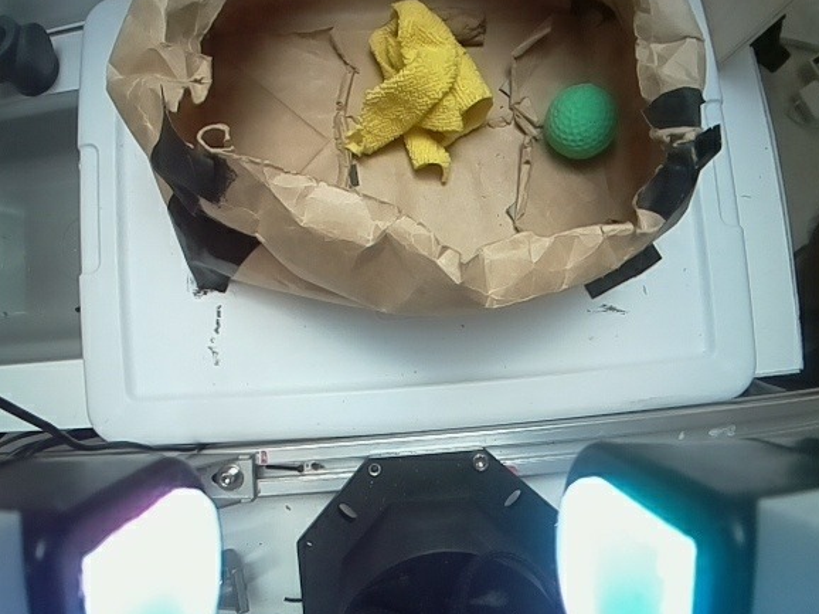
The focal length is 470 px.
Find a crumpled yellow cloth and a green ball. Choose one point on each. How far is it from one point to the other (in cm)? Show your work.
Crumpled yellow cloth: at (418, 88), depth ≈ 24.7 cm
Green ball: at (581, 119), depth ≈ 25.5 cm
Difference in the image plane ≈ 9.3 cm
Depth difference = 25.5 - 24.7 = 0.8 cm
Total distance = sqrt(difference in the image plane^2 + depth difference^2) = sqrt(9.3^2 + 0.8^2) = 9.3 cm
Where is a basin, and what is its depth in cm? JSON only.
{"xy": [12, 243], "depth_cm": 31.9}
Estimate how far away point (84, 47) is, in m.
0.305
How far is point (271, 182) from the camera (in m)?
0.188
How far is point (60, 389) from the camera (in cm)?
30.0
